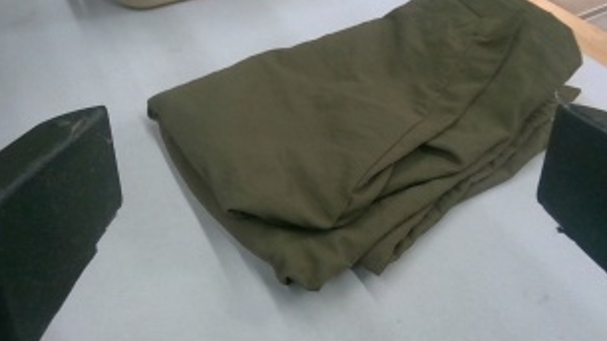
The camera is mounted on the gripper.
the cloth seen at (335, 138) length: 26.3 centimetres
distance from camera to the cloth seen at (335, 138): 26.0 centimetres
